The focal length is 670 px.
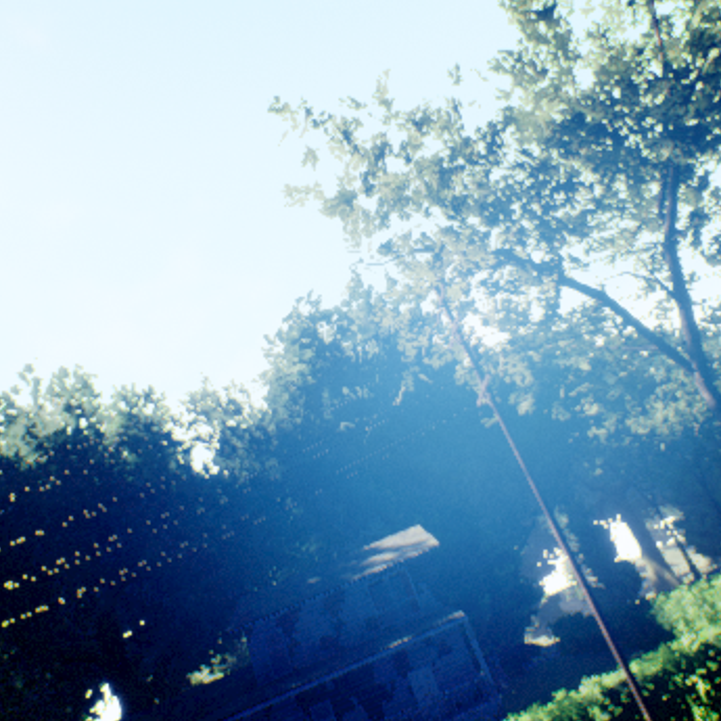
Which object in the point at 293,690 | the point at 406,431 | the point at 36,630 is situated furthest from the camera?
the point at 406,431

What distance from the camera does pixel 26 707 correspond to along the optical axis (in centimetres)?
7571

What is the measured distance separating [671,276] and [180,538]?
1533 inches

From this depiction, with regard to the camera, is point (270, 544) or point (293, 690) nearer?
point (293, 690)

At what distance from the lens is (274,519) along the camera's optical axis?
60315 mm

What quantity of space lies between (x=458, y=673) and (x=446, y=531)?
66.9 ft

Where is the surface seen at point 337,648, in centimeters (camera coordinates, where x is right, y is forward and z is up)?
(-112, 3507, -1418)

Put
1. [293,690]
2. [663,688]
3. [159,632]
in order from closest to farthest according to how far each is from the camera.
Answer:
[663,688] → [293,690] → [159,632]

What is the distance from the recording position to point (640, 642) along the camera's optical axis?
4296 cm

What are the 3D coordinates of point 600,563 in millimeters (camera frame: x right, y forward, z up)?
(25566, 73335, -21140)

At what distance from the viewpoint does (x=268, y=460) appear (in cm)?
6467

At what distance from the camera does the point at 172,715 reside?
119 ft

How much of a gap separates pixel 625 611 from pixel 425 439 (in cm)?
1815

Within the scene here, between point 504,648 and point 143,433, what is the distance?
34.9 m

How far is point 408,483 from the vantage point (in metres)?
55.5

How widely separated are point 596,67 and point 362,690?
98.1ft

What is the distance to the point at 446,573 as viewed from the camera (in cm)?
5448

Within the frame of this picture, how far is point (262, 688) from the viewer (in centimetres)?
3345

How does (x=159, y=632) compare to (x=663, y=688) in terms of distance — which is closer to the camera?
(x=663, y=688)

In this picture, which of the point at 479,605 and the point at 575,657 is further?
the point at 575,657

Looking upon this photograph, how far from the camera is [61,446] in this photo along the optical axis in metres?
49.6

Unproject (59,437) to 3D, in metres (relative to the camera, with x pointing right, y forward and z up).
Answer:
(-23.17, 52.72, -5.71)

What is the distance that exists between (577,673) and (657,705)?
30446 millimetres
